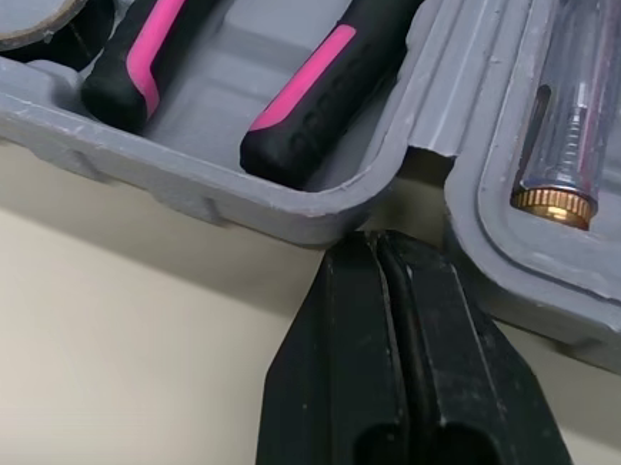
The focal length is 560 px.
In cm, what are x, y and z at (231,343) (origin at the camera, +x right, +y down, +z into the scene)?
(-1.3, 1.8, 9.5)

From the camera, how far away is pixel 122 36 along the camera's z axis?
0.328 ft

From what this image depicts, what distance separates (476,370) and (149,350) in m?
0.056

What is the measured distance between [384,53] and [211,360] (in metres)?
0.061

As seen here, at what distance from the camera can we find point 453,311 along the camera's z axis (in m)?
0.073

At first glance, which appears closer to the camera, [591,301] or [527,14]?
[591,301]

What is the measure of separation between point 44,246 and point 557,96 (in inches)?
3.80

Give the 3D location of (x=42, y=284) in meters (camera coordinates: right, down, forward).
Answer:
(-0.047, 0.009, 0.101)

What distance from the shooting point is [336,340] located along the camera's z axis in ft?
0.221

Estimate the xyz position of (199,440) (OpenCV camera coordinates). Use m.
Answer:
(-0.017, 0.032, 0.090)

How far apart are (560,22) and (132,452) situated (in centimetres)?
10.6

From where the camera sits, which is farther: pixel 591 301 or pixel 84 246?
pixel 84 246

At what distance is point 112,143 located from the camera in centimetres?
8.6

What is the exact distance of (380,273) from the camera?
8.3 centimetres

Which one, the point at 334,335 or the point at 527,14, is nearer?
the point at 334,335

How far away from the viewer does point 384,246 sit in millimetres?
89

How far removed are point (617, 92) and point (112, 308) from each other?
0.326 feet

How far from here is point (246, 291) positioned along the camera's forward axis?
3.87 inches

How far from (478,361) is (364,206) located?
1.12 inches

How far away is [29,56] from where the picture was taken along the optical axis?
0.106 m

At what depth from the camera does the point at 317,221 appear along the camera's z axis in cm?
8.3
